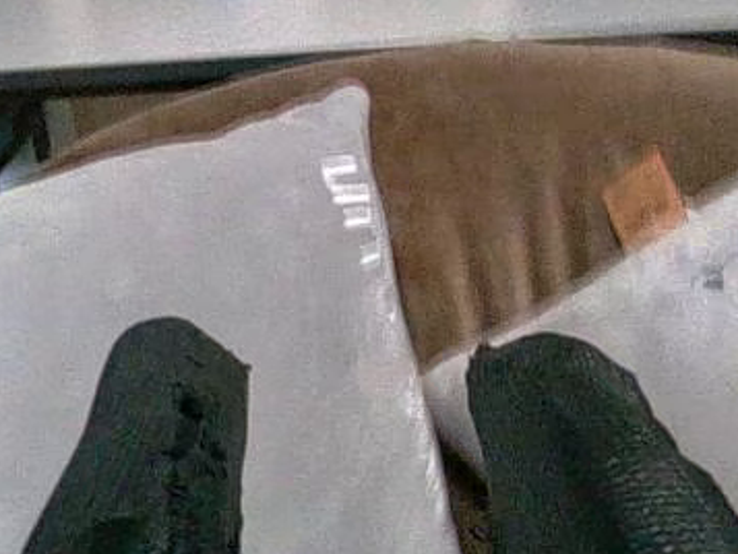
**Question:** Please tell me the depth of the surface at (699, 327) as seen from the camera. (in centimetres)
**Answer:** The camera is 43.1 centimetres from the surface at (699, 327).

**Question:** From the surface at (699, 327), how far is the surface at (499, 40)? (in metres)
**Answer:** Close to 0.303 metres.

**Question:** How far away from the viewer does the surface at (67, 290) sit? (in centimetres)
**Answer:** Looks like 31.4 centimetres.

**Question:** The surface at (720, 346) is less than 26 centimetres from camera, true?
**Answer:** Nope.

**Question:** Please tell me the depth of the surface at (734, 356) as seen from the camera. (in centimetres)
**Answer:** Roughly 42.0 centimetres from the viewpoint.

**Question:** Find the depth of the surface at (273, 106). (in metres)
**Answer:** Approximately 0.549 metres.

